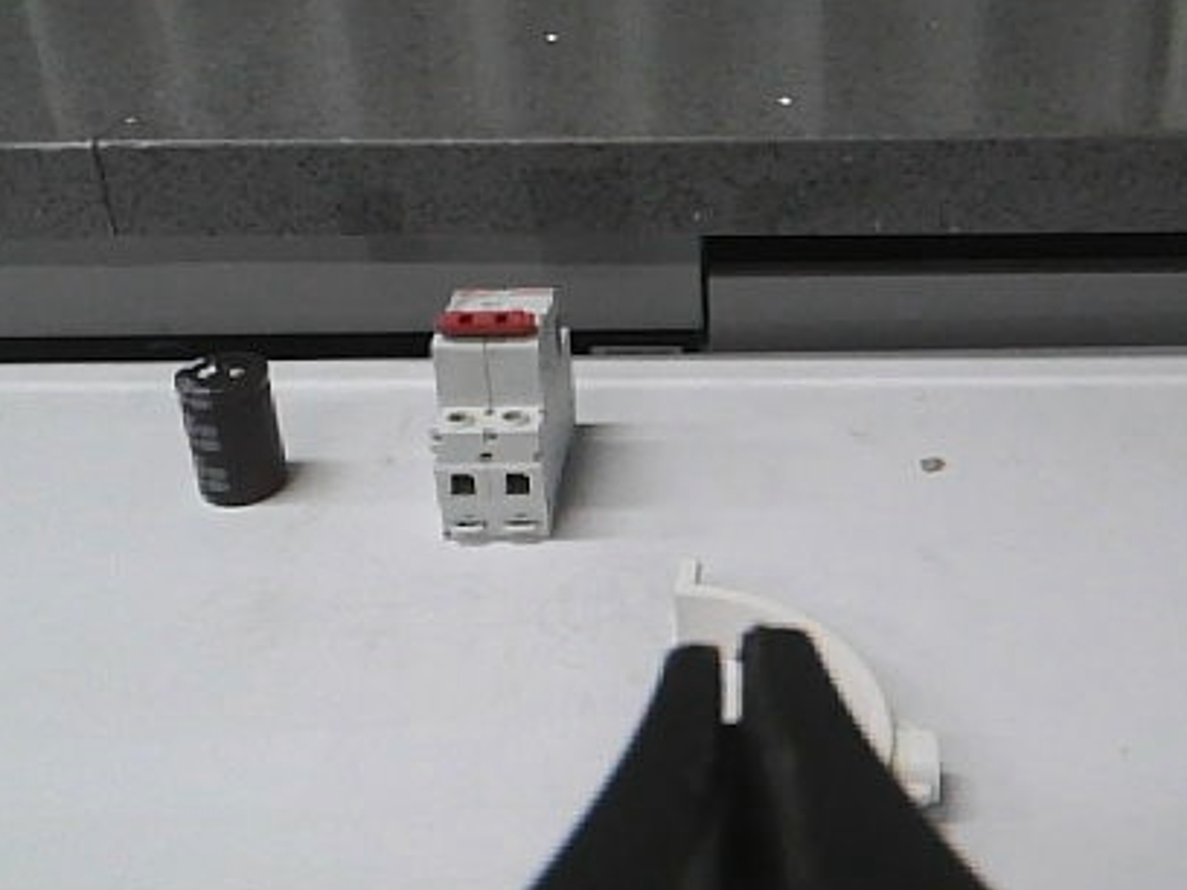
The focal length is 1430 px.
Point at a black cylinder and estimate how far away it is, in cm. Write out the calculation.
Pixel: (231, 434)
Edge pixels: (216, 352), (248, 503)
Span in the image = √((248 - 216)² + (503 - 352)²) = 154 px
Real span ≈ 5.3 cm
Distance = focal length · real span / span in the image = 1430 · 5.3 / 154 = 49.2 cm
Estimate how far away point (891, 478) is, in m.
0.502
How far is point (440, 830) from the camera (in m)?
0.359
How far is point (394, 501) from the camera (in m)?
0.498
